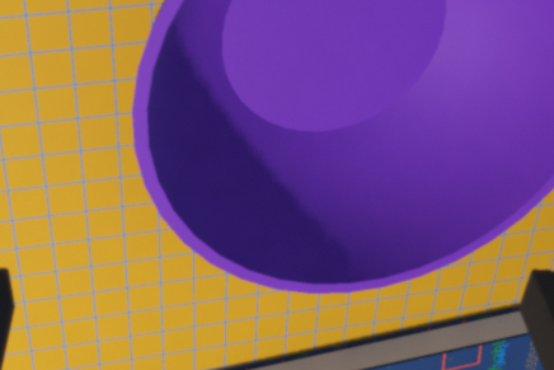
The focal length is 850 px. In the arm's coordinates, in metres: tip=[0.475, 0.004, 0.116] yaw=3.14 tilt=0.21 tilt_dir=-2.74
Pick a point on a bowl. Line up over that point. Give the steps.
Bowl: at (380, 65)
Spot straight below the gripper: (166, 30)
Offset right in the picture ≈ 0.058 m
Offset up in the picture ≈ -0.028 m
Picture right, in the arm's axes = (cos(yaw), sin(yaw)) = (cos(3.14), sin(3.14)) = (-1.000, 0.002)
Picture up, in the arm's axes = (-sin(yaw), cos(yaw)) = (-0.002, -1.000)
Move = offset right · picture right + offset up · picture up = 0.058 · (-1.000, 0.002) + (-0.028) · (-0.002, -1.000) = (-0.058, 0.028) m
Target = tip + move = (0.475, 0.004) + (-0.058, 0.028) = (0.417, 0.032) m
Distance to move = √((-0.058)² + 0.028²) = 0.064 m
Lined up to begin with (within 0.02 m)? 0.064 ≥ 0.02, so no
